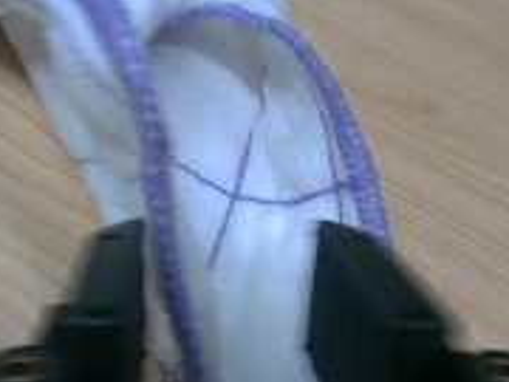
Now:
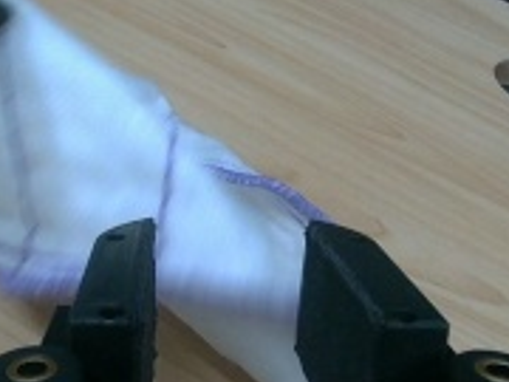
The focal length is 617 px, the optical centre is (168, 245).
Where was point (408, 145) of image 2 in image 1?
out of view
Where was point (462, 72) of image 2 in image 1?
out of view
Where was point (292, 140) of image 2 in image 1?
[428, 64]
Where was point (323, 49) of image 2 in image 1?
out of view
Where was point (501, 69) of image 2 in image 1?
out of view
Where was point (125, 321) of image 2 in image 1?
on the gripper
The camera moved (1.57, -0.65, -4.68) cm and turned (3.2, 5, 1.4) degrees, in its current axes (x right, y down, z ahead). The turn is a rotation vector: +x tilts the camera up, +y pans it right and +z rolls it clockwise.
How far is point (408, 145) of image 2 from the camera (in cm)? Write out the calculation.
Same point in image 1: out of view, so can't triangulate
Depth by eye ≈ 28.1 cm
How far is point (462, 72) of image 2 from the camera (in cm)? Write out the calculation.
Same point in image 1: out of view, so can't triangulate
Depth by eye ≈ 32.9 cm
